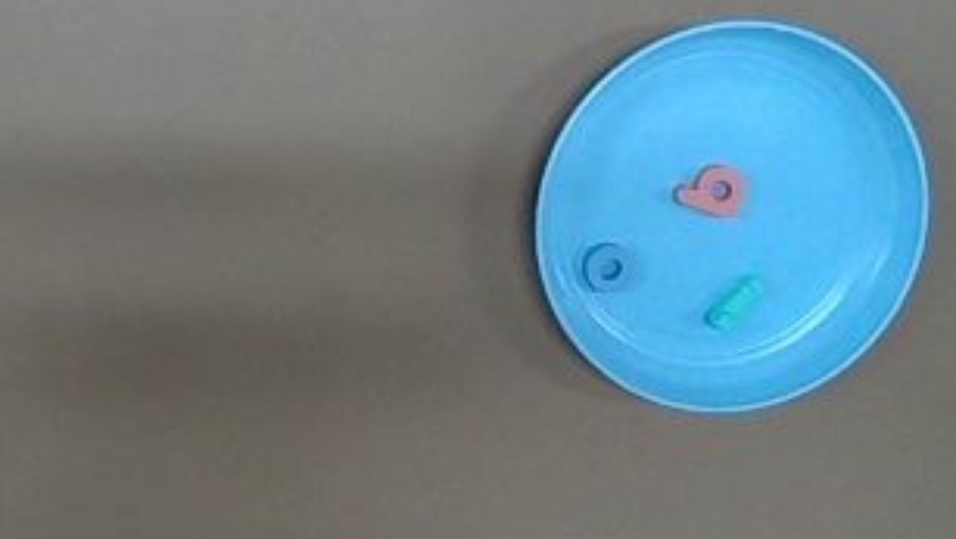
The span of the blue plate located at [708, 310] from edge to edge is one hundred ninety-eight millimetres.
